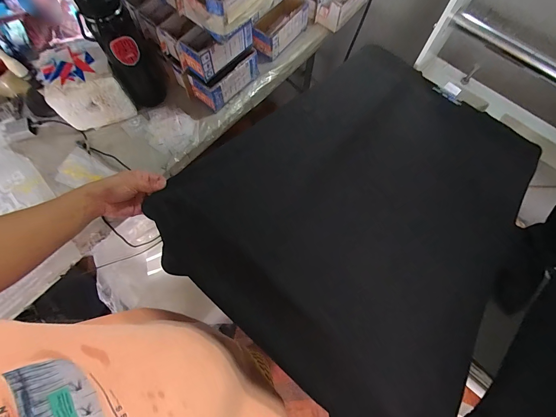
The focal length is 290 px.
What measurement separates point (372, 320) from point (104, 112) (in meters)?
0.698

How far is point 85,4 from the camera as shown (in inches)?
19.16

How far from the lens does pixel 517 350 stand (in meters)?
0.493

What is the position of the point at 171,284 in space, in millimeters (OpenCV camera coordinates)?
(-388, 277, 1060)

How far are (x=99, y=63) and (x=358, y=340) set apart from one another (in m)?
0.765

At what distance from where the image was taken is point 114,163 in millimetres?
663

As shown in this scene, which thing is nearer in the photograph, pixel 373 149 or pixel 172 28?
pixel 373 149

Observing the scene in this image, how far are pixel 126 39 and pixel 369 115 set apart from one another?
483 millimetres

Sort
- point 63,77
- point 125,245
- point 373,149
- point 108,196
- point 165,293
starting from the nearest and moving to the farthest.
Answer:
point 108,196 < point 373,149 < point 63,77 < point 125,245 < point 165,293

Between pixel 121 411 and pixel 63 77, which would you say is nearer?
pixel 121 411

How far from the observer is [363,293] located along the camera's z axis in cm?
45.0

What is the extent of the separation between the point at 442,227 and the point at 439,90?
30.2 cm

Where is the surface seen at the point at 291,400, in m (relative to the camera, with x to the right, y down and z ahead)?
(0.056, 0.783, 1.185)

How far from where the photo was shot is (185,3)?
0.570 m

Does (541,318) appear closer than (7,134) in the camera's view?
Yes

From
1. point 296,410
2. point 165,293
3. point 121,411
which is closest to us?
point 121,411

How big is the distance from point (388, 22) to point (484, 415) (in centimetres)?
92.5

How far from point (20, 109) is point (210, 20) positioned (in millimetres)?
547

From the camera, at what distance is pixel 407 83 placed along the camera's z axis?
57.2 cm

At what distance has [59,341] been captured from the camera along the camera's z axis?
233mm

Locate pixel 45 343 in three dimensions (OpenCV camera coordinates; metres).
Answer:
(-0.176, 0.102, 0.221)

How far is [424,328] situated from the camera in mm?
431

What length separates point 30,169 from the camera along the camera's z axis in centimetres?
65.8
